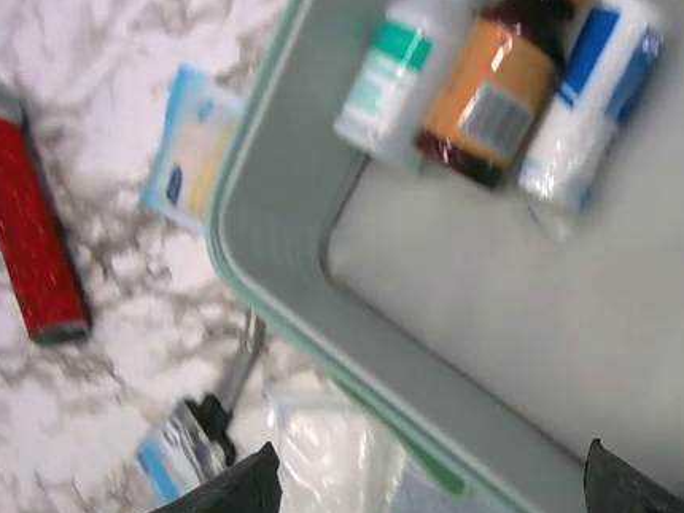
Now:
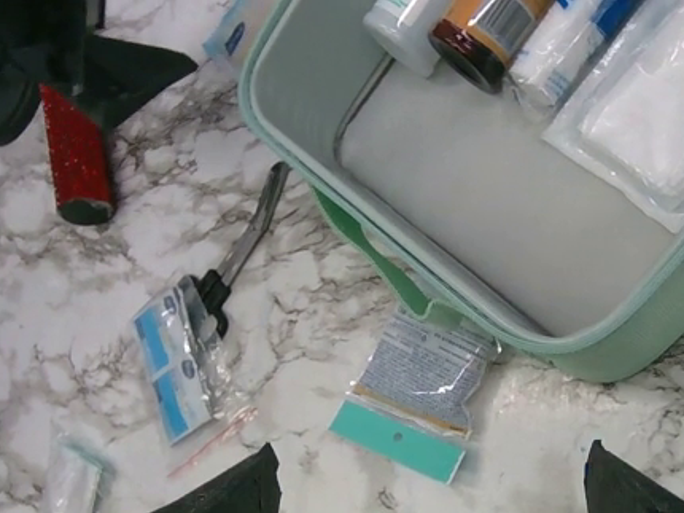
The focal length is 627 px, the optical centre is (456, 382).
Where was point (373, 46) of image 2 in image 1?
[345, 149]
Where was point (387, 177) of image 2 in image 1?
[385, 291]
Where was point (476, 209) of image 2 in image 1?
[493, 327]
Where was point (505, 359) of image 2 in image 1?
hidden
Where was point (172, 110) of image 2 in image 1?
[132, 210]
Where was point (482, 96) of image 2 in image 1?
[483, 197]
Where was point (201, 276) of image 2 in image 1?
[198, 401]
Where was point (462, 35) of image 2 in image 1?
[450, 150]
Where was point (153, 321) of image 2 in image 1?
[155, 455]
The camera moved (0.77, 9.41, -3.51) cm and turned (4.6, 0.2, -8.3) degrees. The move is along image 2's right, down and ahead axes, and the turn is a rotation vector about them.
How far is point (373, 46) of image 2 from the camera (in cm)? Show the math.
In image 1: (345, 149)
Lens distortion: small
With the camera's turn undone = (345, 149) rotated by (-4.6, -0.2, 8.3) degrees = (376, 191)
Disparity in y = 191 − 46 = 145 px
Pixels from centre = 191 − 382 = -191 px
Depth = (focal length × move down − pixels from centre × move ahead) ÷ disparity = (627 × 9.41 − (-191) × (-3.51)) ÷ 145 = (5900.07 − 670.41) ÷ 145 = 5229.66 ÷ 145 = 36.1 cm
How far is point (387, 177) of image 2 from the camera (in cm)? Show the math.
In image 1: (385, 291)
Lens distortion: small
With the camera's turn undone = (385, 291) rotated by (-4.6, -0.2, 8.3) degrees = (394, 332)
Disparity in y = 332 − 177 = 155 px
Pixels from centre = 332 − 382 = -50 px
Depth = (focal length × move down − pixels from centre × move ahead) ÷ disparity = (627 × 9.41 − (-50) × (-3.51)) ÷ 155 = (5900.07 − 175.5) ÷ 155 = 5724.57 ÷ 155 = 36.9 cm
